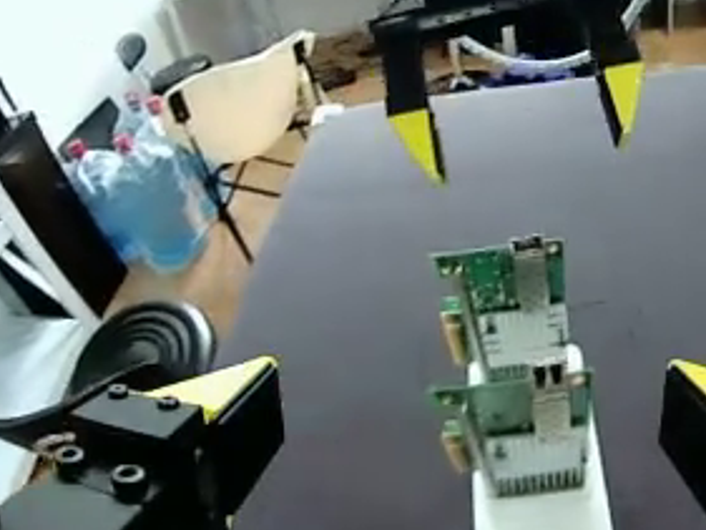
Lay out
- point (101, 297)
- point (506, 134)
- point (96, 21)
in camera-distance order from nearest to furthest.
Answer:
1. point (506, 134)
2. point (101, 297)
3. point (96, 21)

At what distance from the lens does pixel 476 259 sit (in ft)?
0.83

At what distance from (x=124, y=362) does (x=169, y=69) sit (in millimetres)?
1920

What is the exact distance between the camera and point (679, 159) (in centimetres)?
45.4

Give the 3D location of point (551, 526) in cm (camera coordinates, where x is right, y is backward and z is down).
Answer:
(10.5, -26.9, 15.8)

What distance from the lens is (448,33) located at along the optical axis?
26.0 centimetres

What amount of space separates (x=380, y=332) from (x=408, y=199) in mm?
167

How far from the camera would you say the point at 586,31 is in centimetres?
22.3

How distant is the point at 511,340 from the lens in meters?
0.29

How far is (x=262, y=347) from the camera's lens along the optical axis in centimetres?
45.4

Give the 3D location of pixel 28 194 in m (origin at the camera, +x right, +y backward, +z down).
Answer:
(-1.092, -1.513, -0.173)

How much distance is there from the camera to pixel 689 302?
345mm

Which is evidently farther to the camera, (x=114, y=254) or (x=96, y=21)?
(x=96, y=21)

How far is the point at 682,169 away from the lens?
443 mm

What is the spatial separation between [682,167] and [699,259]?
0.13 m

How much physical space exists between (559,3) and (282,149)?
6.948 feet

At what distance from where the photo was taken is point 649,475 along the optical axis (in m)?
0.27

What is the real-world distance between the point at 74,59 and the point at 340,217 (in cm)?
213.7

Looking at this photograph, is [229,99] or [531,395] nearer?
[531,395]

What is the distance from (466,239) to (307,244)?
0.525 feet

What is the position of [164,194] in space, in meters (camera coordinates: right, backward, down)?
(-0.659, -1.743, -0.217)

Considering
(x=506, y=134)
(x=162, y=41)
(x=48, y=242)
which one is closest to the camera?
(x=506, y=134)
